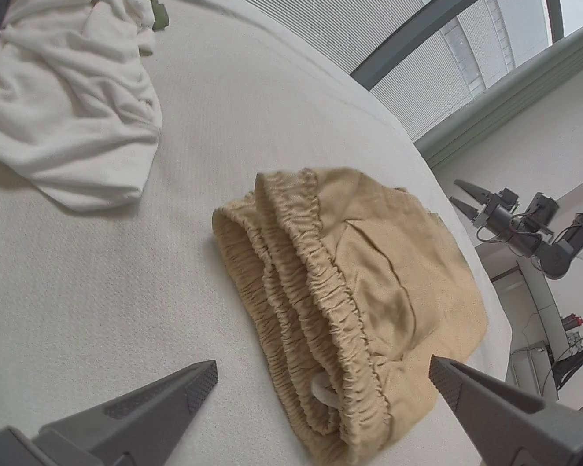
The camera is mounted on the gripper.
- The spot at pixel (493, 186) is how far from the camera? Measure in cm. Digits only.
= 136.8
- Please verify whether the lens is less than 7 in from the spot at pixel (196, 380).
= yes
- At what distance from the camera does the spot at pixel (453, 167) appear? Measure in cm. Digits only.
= 162.1
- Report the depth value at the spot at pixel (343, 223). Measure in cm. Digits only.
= 17.1
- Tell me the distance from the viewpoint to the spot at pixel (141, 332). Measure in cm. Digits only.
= 8.3
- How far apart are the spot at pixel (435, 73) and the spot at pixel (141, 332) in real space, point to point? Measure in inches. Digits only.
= 68.6
